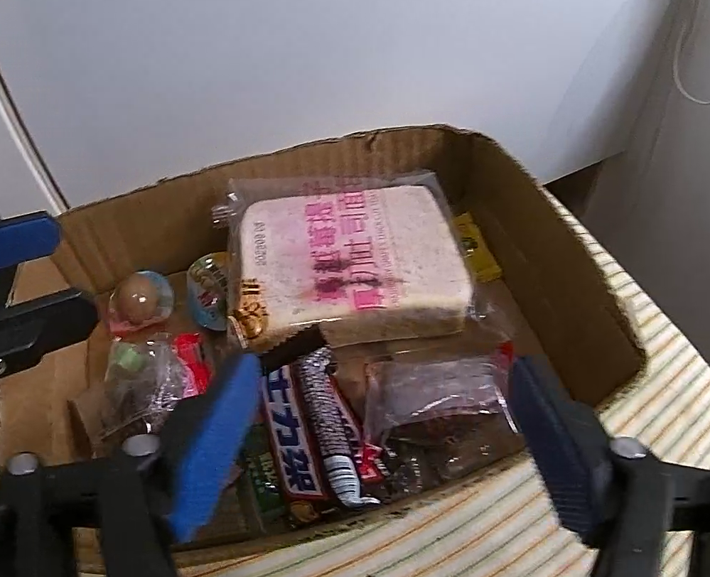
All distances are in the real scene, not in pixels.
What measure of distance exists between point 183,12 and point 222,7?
0.021 meters

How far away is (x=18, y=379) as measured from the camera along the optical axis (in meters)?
0.152

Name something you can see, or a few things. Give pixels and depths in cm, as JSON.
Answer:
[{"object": "cardboard box", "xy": [562, 252], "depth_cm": 18.4}, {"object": "bagged bread loaf", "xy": [352, 259], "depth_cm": 19.5}]

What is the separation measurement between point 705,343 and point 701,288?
77mm

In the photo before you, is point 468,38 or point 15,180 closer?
point 15,180

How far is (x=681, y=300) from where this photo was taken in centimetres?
46.4

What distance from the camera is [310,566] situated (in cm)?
15.9

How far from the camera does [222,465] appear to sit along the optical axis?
0.290 ft

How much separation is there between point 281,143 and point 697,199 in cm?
47.4

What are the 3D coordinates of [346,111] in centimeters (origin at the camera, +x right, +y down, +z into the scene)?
(-0.7, -11.9, 28.1)

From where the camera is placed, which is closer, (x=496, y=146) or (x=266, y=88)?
(x=496, y=146)

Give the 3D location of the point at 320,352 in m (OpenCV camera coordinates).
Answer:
(-0.014, 0.025, 0.169)

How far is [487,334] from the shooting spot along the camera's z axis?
21.4 centimetres

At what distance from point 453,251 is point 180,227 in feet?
0.472

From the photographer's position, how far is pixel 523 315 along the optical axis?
0.727 feet

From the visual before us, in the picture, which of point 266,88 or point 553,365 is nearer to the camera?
point 553,365

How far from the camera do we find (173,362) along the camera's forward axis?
0.570 ft

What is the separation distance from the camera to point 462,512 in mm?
171
